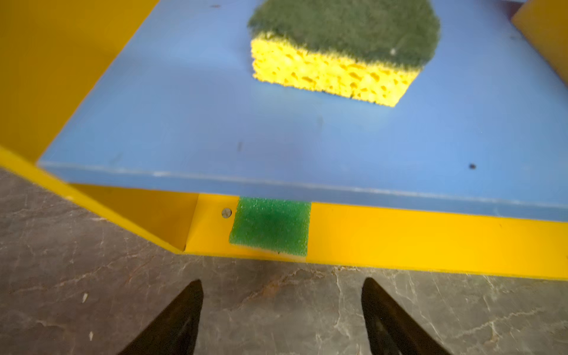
Q1. Which of the shelf scourer at (350, 48) or the green sponge at (271, 224) could a straight wire from the camera reach using the shorter length?
A1. The shelf scourer

Q2. If the gripper ignored the item closer to the image's top edge, which of the green sponge at (271, 224) or the shelf scourer at (350, 48) would it pick?
A2. The green sponge

Q3. If this scene were split into depth-ordered layers for compositing, would the layer for the green sponge at (271, 224) sit below the layer for the shelf scourer at (350, 48)?
A3. Yes

Q4. Which is safer from a crop that removes the top part of the photo, the shelf scourer at (350, 48) or the green sponge at (271, 224)?
A4. The green sponge

